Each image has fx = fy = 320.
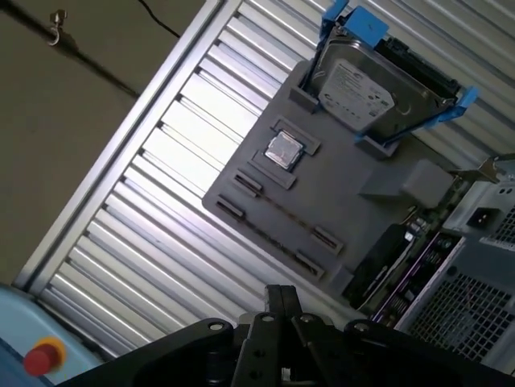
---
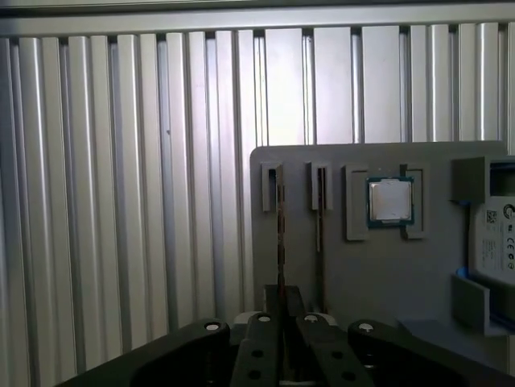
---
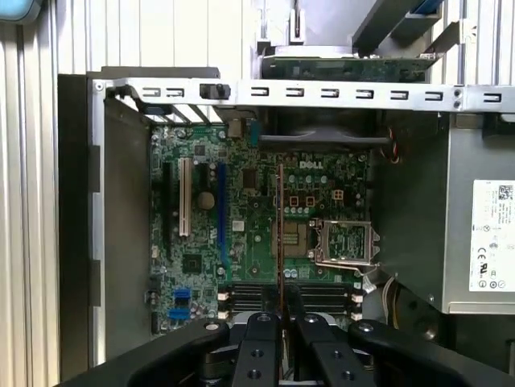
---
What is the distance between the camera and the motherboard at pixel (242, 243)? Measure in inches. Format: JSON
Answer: {"estimate_in": 14.3}
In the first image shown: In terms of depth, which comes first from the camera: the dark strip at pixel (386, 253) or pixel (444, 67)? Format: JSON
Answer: {"estimate": "dark strip at pixel (386, 253)"}
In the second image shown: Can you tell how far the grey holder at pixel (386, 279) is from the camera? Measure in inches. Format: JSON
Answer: {"estimate_in": 10.0}
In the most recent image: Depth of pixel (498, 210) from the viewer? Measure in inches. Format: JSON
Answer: {"estimate_in": 8.6}
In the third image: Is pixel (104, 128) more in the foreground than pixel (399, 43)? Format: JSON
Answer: {"estimate": true}
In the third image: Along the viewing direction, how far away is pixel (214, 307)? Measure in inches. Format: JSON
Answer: {"estimate_in": 14.5}
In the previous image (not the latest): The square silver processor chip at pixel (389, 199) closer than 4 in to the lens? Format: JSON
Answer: {"estimate": false}
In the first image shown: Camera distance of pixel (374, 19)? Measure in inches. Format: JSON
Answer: {"estimate_in": 8.4}
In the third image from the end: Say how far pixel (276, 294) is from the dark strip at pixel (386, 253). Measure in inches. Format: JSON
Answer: {"estimate_in": 7.4}
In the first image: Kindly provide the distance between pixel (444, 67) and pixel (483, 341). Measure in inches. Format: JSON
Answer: {"estimate_in": 11.7}
